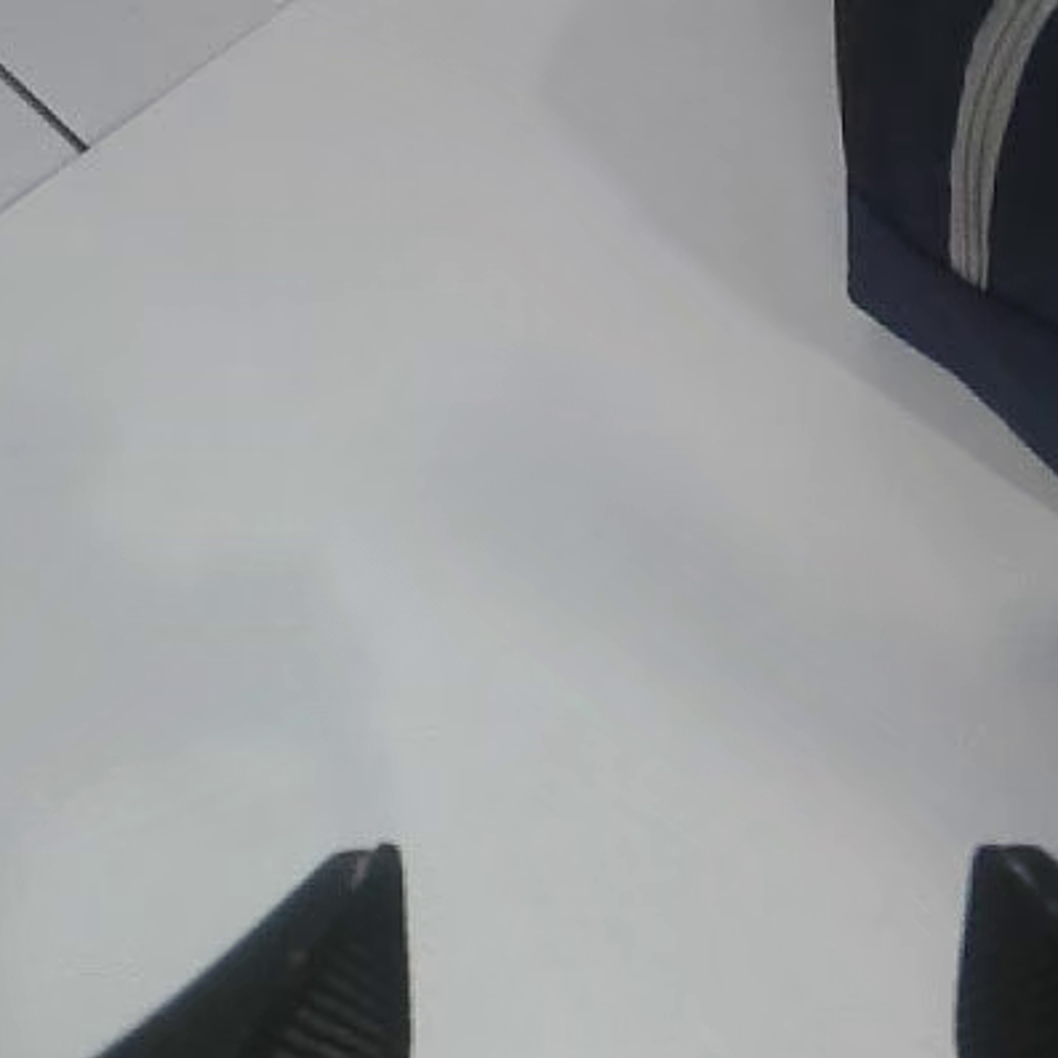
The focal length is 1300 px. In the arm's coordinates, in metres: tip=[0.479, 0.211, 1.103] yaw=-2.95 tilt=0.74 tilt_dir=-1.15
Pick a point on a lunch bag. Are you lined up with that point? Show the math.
Lunch bag: pixel (1056, 241)
Where the gripper would land if it went straight down: (873, 1053)
Offset right in the picture ≈ 0.062 m
Offset up in the picture ≈ 0.196 m
Picture right, in the arm's axes = (cos(yaw), sin(yaw)) = (cos(-2.95), sin(-2.95)) = (-0.982, -0.190)
Picture up, in the arm's axes = (-sin(yaw), cos(yaw)) = (0.190, -0.982)
Move = offset right * picture right + offset up * picture up = 0.062 * (-0.982, -0.190) + 0.196 * (0.190, -0.982) = (-0.024, -0.204) m
Goal = tip + move = (0.479, 0.211) + (-0.024, -0.204) = (0.455, 0.007) m
Distance to move = sqrt((-0.024)^2 + (-0.204)^2) = 0.205 m
Lined up (within 0.02 m)? 0.205 >= 0.02, so no
